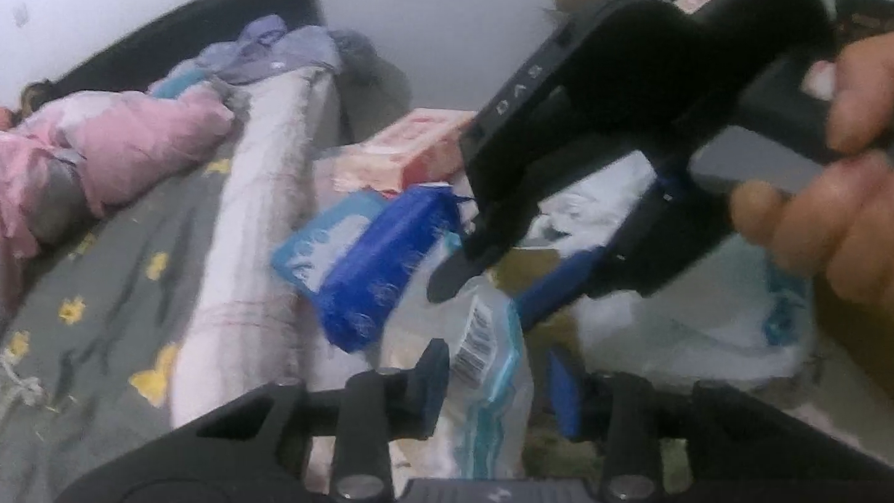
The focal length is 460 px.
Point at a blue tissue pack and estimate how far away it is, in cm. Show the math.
Position in the image: (361, 291)
Opposite edges: (328, 339), (443, 184)
Size in pixels = sqrt((443 - 328)^2 + (339 - 184)^2) = 193 px
Actual size ≈ 12.5 cm
Depth = focal length * actual size / size in pixels = 460 * 12.5 / 193 = 29.8 cm
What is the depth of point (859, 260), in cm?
9.3
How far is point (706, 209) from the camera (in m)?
0.176
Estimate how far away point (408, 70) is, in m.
1.867
